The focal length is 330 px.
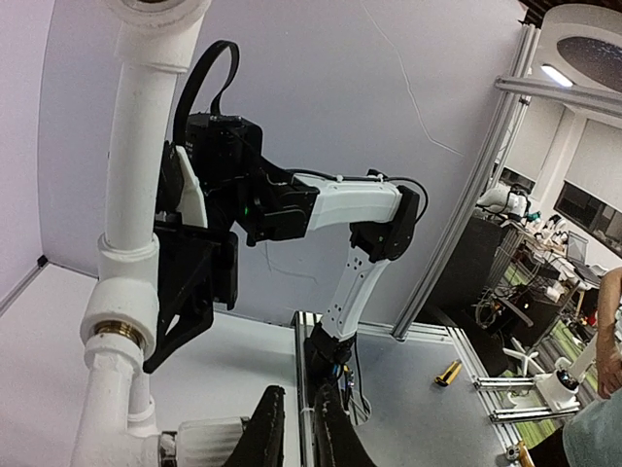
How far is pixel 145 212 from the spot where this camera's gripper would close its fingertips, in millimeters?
105

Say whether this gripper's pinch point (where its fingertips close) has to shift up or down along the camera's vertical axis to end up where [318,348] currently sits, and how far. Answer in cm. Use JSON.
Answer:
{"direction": "down", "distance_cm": 19.6}

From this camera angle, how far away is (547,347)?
2495 mm

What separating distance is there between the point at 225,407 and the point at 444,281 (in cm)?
128.7

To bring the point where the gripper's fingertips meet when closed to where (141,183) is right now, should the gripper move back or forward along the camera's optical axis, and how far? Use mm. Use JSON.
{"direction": "forward", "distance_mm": 39}

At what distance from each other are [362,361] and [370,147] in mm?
516

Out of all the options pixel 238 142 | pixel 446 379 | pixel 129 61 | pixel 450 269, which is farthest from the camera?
pixel 450 269

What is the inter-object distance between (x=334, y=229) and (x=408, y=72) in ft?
1.270

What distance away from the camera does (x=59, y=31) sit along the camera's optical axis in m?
0.508

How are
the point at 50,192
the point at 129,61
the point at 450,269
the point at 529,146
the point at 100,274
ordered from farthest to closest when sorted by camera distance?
the point at 529,146, the point at 450,269, the point at 50,192, the point at 100,274, the point at 129,61

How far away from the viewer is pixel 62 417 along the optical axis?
0.411 meters

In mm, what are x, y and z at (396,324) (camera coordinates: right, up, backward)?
(269, -279, -905)

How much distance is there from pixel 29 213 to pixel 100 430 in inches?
33.21

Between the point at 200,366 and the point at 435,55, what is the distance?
821 millimetres

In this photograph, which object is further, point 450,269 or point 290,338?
point 450,269

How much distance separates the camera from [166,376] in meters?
0.586

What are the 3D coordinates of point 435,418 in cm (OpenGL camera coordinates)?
(31.4, -45.2, -65.2)

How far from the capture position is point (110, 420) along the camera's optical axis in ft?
0.315

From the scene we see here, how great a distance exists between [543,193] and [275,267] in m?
5.031

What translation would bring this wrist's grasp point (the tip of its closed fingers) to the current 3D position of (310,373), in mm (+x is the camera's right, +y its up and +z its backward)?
(16, -272, -598)

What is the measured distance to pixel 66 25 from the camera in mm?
505

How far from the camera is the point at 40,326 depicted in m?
0.551

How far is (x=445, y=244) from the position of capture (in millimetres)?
778

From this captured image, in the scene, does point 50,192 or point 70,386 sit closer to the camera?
point 70,386

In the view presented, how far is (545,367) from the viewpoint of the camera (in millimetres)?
2207

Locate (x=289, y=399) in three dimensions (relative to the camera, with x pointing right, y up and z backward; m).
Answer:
(-0.029, -0.360, -0.633)
